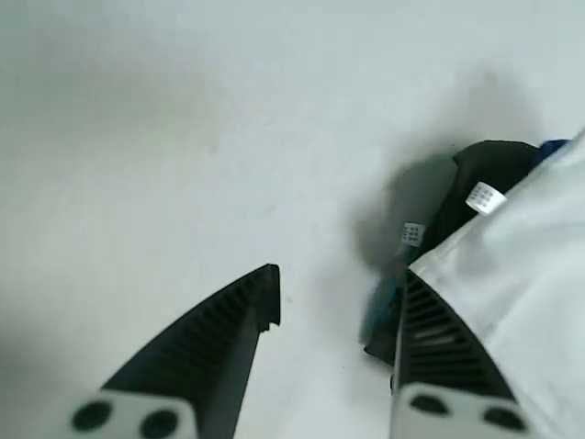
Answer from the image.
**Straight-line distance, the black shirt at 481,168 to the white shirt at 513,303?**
8.0 cm

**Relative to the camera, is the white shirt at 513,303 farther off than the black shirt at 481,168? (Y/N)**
N

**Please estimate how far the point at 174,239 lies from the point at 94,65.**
10.1 cm

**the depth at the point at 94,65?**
22.2 cm

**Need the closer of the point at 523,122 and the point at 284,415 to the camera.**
the point at 284,415

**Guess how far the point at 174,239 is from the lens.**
23.2 cm

